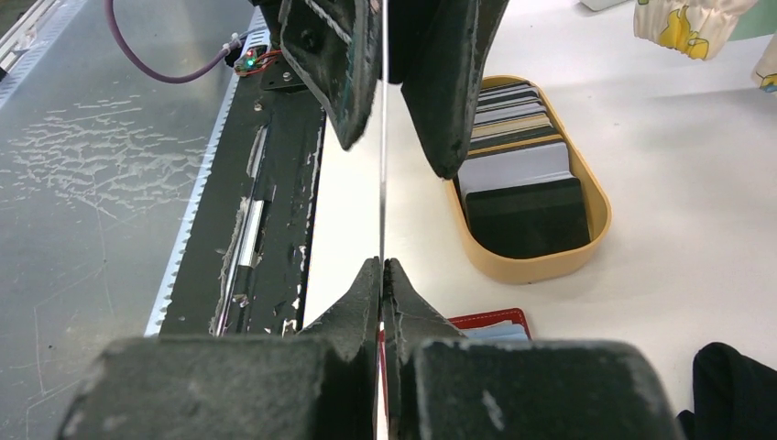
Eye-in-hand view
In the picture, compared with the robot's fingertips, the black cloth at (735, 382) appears lower.
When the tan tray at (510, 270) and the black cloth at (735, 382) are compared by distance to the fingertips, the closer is the tan tray.
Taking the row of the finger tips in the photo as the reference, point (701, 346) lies below it.
